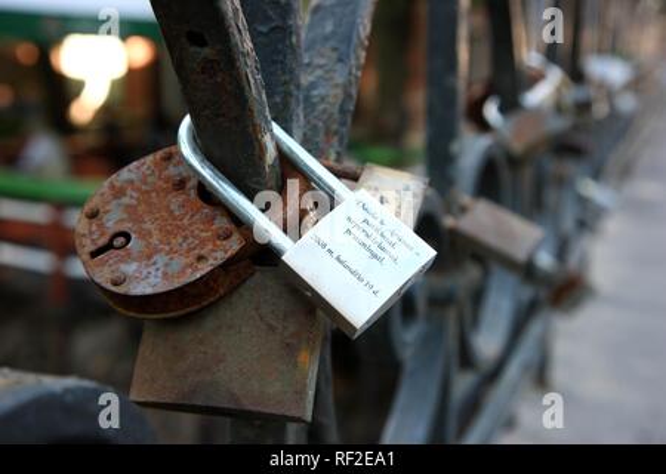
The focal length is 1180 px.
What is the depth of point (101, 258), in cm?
39.3
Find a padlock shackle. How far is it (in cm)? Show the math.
Position in the image: (230, 191)
Edge pixels: (178, 129), (284, 252)
Size in pixels = sqrt((284 - 178)^2 + (252 - 129)^2) = 162 px
True size ≈ 5.4 cm
Distance = focal length * true size / size in pixels = 1180 * 5.4 / 162 = 39.3 cm
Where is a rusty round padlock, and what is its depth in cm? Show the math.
Position in the image: (167, 239)
Edge pixels: (76, 245), (307, 212)
Size in pixels = sqrt((307 - 76)^2 + (245 - 212)^2) = 233 px
True size ≈ 7.8 cm
Distance = focal length * true size / size in pixels = 1180 * 7.8 / 233 = 39.5 cm
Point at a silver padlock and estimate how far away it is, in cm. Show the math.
Position in the image: (335, 245)
Edge pixels: (178, 132), (403, 292)
Size in pixels = sqrt((403 - 178)^2 + (292 - 132)^2) = 276 px
True size ≈ 9.1 cm
Distance = focal length * true size / size in pixels = 1180 * 9.1 / 276 = 38.9 cm
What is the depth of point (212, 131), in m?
0.383
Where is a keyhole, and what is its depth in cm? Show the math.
Position in the image: (113, 245)
Edge pixels: (91, 256), (130, 234)
Size in pixels = sqrt((130 - 91)^2 + (256 - 234)^2) = 45 px
True size ≈ 1.5 cm
Distance = focal length * true size / size in pixels = 1180 * 1.5 / 45 = 39.3 cm
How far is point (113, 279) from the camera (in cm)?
38.6
